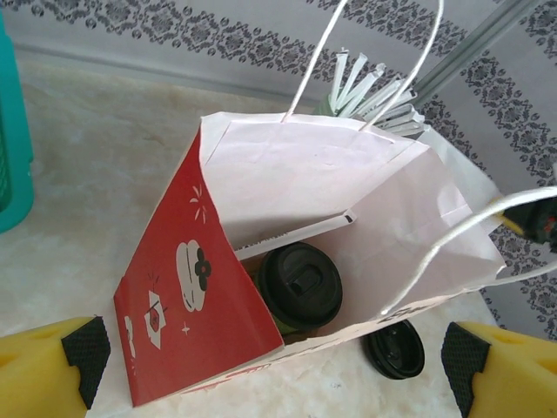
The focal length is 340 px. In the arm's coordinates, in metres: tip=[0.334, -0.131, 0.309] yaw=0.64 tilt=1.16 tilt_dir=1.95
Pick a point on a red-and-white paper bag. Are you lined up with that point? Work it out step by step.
Red-and-white paper bag: pixel (183, 287)
Where the gripper would land if lowered straight down: below the image
Gap right in the image ≈ 0.000 m
Gap up in the image ≈ 0.055 m
Image right, in the arm's axes = (cos(yaw), sin(yaw)) = (cos(0.64), sin(0.64)) = (0.802, 0.597)
Image up, in the arm's axes = (-sin(yaw), cos(yaw)) = (-0.597, 0.802)
Move = gap right · image right + gap up · image up = 0.000 · (0.802, 0.597) + 0.055 · (-0.597, 0.802) = (-0.033, 0.044) m
Goal = tip + move = (0.334, -0.131) + (-0.033, 0.044) = (0.301, -0.087) m
Distance to move = √((-0.033)² + 0.044²) = 0.055 m
Lined up (within 0.02 m)? 0.055 ≥ 0.02, so no
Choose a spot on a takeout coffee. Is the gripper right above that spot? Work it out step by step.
Takeout coffee: pixel (298, 286)
Where the gripper would land if lowered straight down: below the image
Gap right in the image ≈ 0.122 m
Gap up in the image ≈ 0.106 m
Image right, in the arm's axes = (cos(yaw), sin(yaw)) = (cos(0.64), sin(0.64)) = (0.802, 0.597)
Image up, in the arm's axes = (-sin(yaw), cos(yaw)) = (-0.597, 0.802)
Move = gap right · image right + gap up · image up = 0.122 · (0.802, 0.597) + 0.106 · (-0.597, 0.802) = (0.035, 0.158) m
Goal = tip + move = (0.334, -0.131) + (0.035, 0.158) = (0.369, 0.027) m
Distance to move = √(0.035² + 0.158²) = 0.162 m
Lined up (within 0.02 m)? 0.162 ≥ 0.02, so no
